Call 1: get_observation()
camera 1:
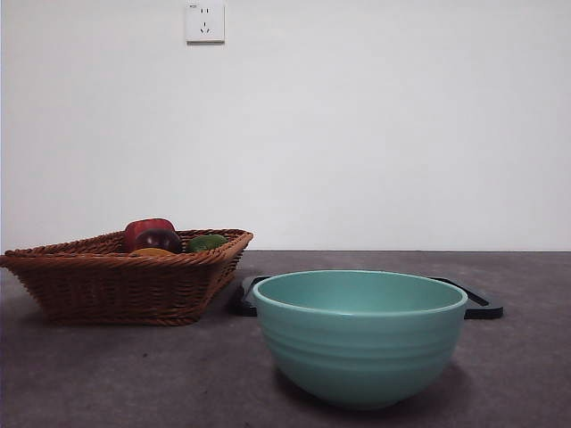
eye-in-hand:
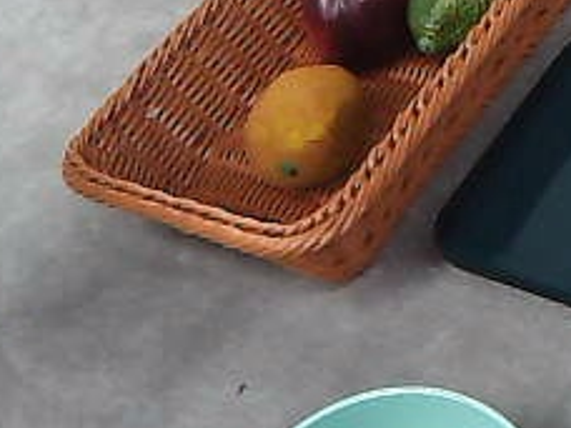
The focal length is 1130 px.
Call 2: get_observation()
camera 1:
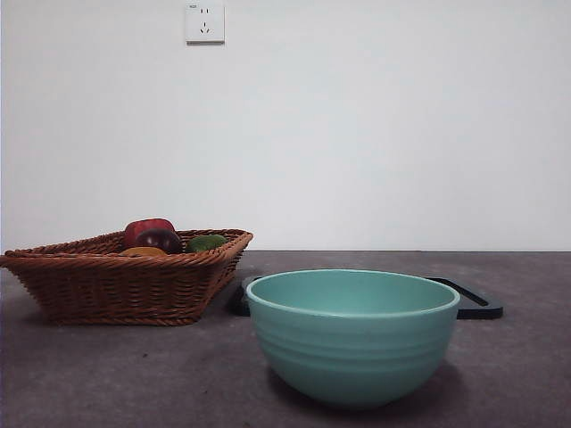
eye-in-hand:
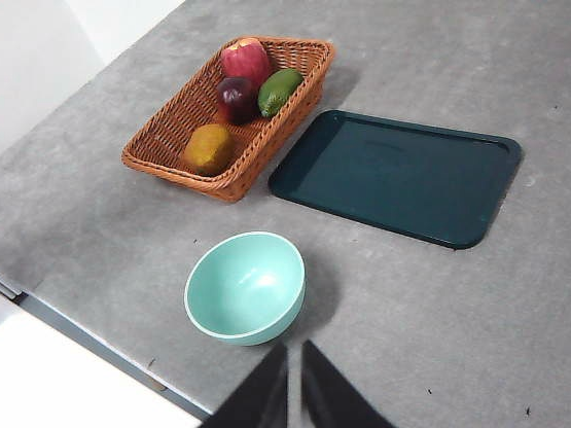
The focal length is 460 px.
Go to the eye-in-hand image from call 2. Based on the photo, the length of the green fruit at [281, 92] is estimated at 3.0 in.
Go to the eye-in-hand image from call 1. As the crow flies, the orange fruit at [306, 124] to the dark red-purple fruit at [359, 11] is 3.2 in.
